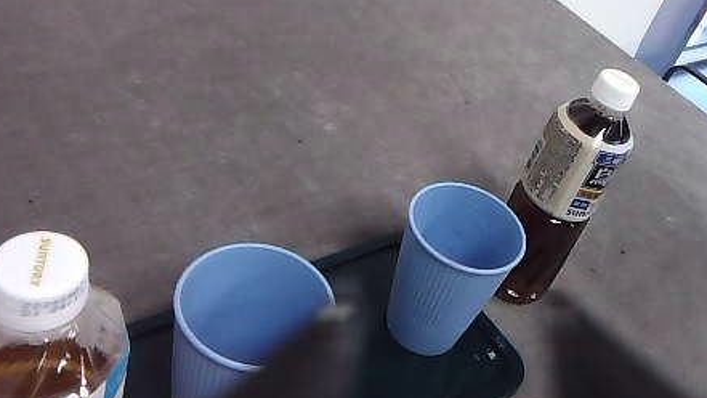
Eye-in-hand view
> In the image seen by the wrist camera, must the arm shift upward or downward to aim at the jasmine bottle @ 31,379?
Down.
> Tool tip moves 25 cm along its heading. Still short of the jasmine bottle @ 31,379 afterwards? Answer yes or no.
No.
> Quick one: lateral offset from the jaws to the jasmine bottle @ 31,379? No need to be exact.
Left: 15 cm.
